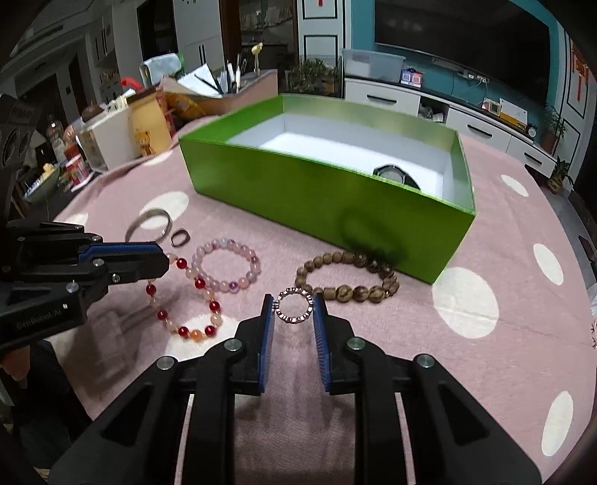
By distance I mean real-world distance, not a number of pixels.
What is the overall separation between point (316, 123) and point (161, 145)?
292mm

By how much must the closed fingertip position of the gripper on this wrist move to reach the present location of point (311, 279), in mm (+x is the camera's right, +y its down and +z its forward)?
(11, -9, 41)

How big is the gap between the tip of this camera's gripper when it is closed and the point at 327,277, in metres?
0.048

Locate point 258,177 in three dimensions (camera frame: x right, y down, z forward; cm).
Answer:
(-3.0, -5.3, 18.2)

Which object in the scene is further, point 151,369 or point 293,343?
point 293,343

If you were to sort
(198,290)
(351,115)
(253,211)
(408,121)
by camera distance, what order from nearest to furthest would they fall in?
(198,290) < (253,211) < (408,121) < (351,115)

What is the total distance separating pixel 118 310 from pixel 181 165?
247 mm

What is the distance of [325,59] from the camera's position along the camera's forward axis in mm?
1571

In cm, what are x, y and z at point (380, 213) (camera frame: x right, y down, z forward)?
(5.6, -1.9, 14.4)

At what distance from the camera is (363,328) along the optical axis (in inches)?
5.54

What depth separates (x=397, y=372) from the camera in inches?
2.56

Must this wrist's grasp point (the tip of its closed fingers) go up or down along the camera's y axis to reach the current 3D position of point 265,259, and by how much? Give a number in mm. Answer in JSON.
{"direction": "up", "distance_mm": 23}

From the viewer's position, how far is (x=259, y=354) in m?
0.076

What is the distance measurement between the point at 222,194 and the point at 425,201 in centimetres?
19.0

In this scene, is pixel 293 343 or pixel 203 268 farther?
pixel 203 268

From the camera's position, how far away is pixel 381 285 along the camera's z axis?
163 mm

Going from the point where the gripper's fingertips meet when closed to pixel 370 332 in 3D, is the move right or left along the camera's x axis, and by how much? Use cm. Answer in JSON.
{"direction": "right", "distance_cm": 4.8}

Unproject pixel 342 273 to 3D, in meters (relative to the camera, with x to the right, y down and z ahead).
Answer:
(0.036, 0.024, 0.172)

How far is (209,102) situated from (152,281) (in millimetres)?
431

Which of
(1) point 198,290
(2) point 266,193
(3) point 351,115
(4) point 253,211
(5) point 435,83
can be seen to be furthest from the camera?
(5) point 435,83

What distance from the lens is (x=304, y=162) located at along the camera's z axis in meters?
0.149

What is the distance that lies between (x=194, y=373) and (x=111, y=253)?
0.277 ft

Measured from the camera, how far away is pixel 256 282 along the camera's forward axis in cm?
17.0

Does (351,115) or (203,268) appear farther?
(351,115)

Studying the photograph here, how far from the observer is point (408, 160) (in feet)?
0.947

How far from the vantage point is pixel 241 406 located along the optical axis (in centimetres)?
10.8

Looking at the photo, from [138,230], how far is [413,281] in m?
0.280
